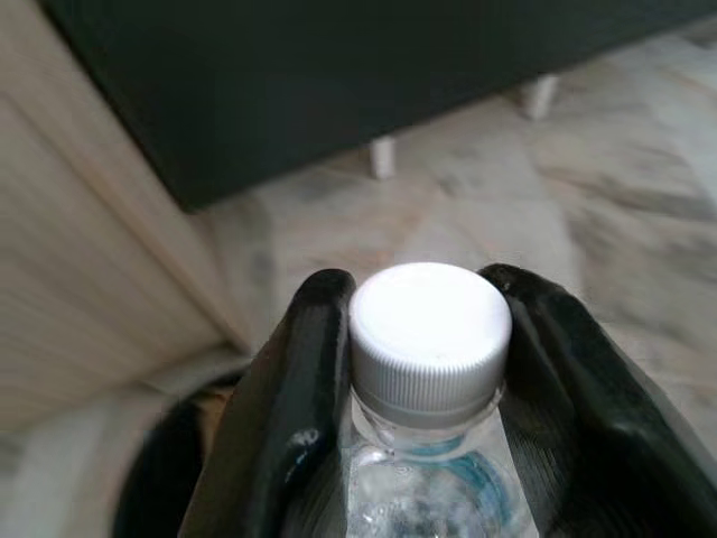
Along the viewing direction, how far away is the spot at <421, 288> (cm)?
I'd estimate 8.5 cm.

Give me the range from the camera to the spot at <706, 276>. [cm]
I'd estimate 83.9 cm.

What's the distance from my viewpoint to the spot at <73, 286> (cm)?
Around 47.8 cm.

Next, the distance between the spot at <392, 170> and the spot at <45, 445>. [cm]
My estimate is 85.9 cm.

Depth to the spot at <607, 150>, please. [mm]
It's about 968 mm away.

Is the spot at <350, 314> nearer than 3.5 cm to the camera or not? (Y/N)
N.

